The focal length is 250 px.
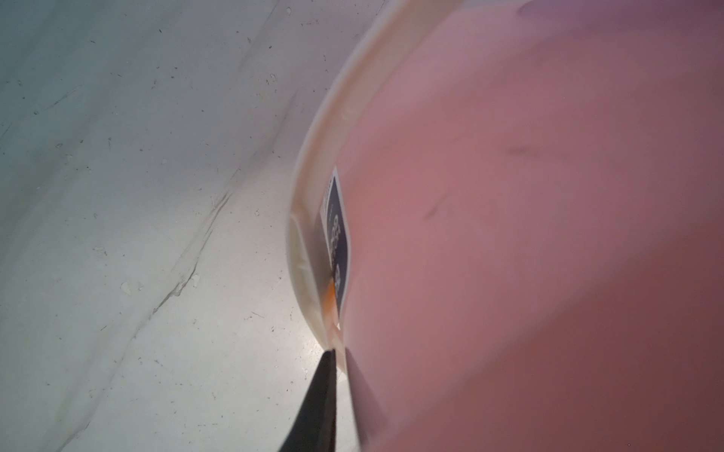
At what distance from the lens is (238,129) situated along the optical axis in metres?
0.22

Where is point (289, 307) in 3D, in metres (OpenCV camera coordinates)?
(-0.064, 0.074, 0.239)

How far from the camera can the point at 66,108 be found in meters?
0.20

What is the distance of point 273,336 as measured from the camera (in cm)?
24.0

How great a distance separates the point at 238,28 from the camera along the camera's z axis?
8.48 inches

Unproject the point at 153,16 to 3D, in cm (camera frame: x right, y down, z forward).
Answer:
(-16.5, -15.8, 20.5)

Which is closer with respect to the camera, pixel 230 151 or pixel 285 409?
pixel 230 151

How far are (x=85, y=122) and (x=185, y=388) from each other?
22.8 cm

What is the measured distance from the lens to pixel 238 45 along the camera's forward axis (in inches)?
8.52

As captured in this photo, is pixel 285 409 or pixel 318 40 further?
pixel 285 409

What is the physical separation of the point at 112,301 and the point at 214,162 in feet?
0.46

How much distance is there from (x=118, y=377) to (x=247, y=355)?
0.11 meters

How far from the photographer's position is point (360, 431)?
0.07m

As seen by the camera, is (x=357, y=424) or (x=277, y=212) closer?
(x=357, y=424)

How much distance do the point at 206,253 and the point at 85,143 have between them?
4.86 inches

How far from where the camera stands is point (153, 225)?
21.7 centimetres

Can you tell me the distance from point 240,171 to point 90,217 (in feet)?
0.41

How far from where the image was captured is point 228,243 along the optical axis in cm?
22.7

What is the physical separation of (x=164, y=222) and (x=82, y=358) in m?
0.13

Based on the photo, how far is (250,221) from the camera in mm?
228

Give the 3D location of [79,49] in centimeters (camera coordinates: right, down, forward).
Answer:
(-21.9, -12.9, 20.0)
